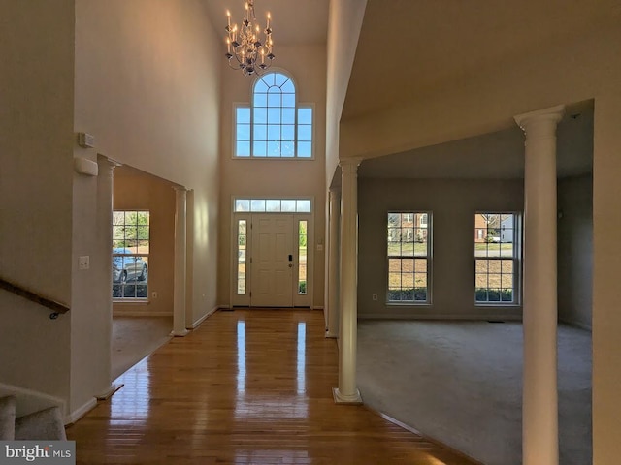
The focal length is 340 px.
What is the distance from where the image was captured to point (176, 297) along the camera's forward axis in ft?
17.1

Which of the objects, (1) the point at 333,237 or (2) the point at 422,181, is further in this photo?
(2) the point at 422,181

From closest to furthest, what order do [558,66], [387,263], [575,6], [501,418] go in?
[575,6], [558,66], [501,418], [387,263]

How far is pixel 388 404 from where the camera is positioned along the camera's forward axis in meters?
3.07

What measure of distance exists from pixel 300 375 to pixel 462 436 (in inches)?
66.3

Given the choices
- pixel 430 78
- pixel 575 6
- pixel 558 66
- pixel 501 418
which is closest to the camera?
pixel 575 6

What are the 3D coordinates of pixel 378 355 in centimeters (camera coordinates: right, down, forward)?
(87, 157, 439)

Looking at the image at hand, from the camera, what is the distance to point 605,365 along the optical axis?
1500mm

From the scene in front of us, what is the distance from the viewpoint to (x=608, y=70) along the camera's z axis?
1509 millimetres

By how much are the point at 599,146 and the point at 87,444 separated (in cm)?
357

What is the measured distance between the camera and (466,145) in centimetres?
382

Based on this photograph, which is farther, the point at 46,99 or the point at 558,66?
the point at 46,99

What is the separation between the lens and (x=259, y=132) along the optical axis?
7.41 meters

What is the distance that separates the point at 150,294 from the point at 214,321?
141cm

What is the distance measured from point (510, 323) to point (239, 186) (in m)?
5.81

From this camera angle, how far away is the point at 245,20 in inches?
167

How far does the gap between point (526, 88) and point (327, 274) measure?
4231mm

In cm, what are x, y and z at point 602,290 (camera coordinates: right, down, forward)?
(129, 26, 152)

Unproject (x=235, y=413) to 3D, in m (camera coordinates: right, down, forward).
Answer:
(-0.63, 1.53, 2.89)

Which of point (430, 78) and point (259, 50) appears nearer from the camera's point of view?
point (430, 78)

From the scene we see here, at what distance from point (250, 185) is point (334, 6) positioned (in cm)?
377

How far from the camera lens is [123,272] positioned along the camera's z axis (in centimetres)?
648

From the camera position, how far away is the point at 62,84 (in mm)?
2658
